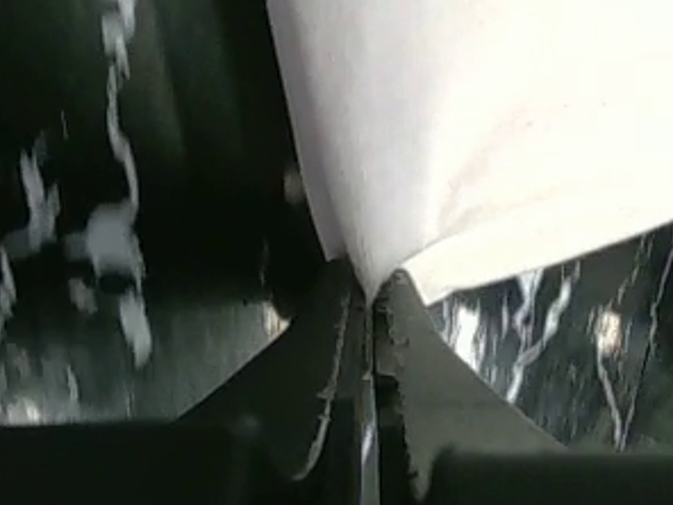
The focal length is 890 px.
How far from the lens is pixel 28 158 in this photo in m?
0.112

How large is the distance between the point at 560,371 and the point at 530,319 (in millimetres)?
27

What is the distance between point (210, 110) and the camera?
0.124 metres

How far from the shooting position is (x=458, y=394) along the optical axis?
0.302 ft

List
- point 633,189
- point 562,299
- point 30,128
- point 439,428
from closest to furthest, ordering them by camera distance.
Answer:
1. point 439,428
2. point 30,128
3. point 633,189
4. point 562,299

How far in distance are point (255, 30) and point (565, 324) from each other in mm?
118

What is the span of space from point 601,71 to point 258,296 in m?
0.077

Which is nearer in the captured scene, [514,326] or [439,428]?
[439,428]

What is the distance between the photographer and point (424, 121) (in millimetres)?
138

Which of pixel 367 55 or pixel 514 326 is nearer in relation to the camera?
pixel 367 55

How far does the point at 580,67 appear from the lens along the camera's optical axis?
159mm

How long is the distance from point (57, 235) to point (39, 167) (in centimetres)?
1.1

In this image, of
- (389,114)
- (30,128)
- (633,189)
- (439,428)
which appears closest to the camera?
(439,428)

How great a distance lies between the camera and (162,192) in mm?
126

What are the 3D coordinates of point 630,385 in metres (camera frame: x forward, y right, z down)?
(0.245, 0.082, 0.037)

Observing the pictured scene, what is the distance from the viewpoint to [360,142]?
0.430 ft

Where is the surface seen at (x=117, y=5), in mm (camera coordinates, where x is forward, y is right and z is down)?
(108, -27, -30)

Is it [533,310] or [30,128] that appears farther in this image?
[533,310]

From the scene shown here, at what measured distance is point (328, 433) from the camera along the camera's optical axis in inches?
3.31

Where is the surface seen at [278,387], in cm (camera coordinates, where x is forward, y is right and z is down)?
(9.3, -0.6, 1.4)

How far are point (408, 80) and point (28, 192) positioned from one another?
0.056 meters

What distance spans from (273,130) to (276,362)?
0.043 metres

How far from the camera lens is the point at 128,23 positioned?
0.111 m
